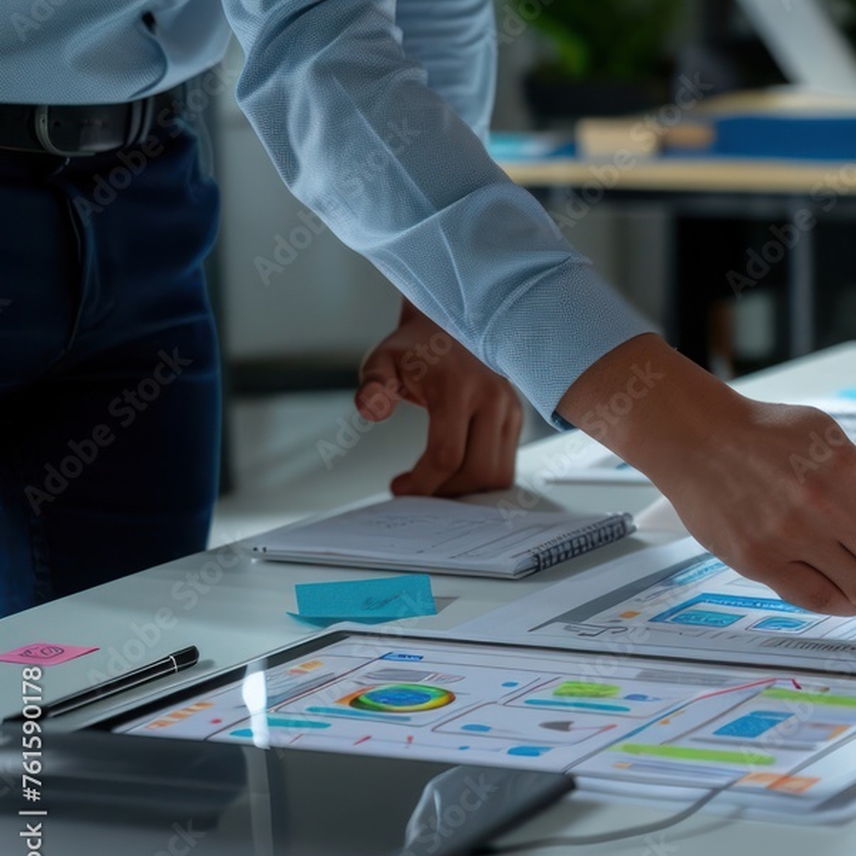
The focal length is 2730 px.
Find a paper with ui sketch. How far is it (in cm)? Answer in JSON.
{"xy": [583, 720], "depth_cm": 121.2}
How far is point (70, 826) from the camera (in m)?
1.10
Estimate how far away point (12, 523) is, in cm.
160.5
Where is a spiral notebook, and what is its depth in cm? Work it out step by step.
Position in the image: (442, 536)
Edge pixels: (249, 542), (630, 533)
Apparent span = √((630 - 249)² + (542 - 533)²) = 381 px
Actual span ≈ 21.3 cm
Depth = focal length × actual span / apparent span = 2730 × 21.3 / 381 = 152.6 cm
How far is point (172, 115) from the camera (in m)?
1.63
